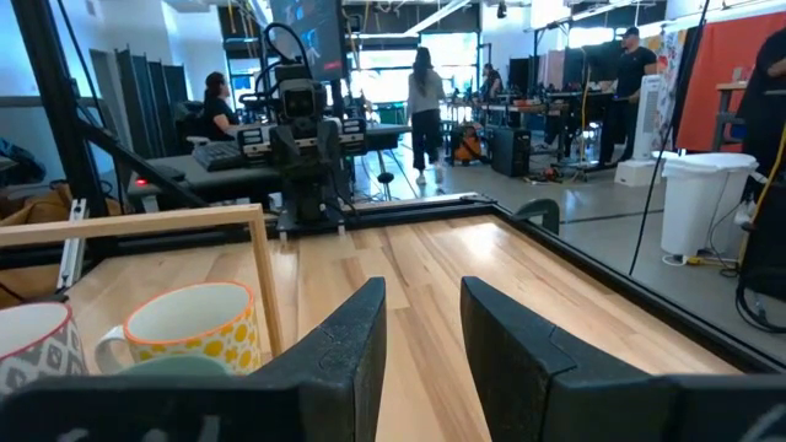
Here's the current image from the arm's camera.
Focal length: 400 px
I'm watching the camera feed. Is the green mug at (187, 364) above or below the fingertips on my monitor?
below
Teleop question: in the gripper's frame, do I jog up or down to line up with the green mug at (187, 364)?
down
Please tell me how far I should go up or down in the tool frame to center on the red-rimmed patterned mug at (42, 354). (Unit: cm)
down: 11.4 centimetres
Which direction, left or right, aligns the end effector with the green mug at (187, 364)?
left
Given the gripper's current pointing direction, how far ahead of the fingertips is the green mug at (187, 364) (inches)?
about 3.8 inches
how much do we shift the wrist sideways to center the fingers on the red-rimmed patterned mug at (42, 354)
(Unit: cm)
left: 23.7 centimetres
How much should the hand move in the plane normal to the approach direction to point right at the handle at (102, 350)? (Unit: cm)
left: 21.1 centimetres and down: 12.3 centimetres
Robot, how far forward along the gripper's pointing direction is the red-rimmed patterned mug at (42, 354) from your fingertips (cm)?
about 11.5 centimetres
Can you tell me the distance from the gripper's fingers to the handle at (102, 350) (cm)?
about 27.7 centimetres
